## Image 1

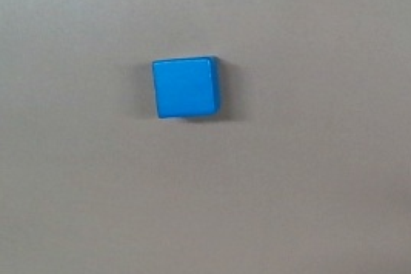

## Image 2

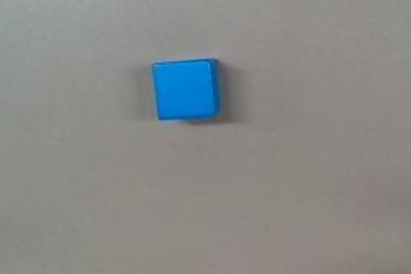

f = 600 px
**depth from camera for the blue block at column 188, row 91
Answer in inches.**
20.0

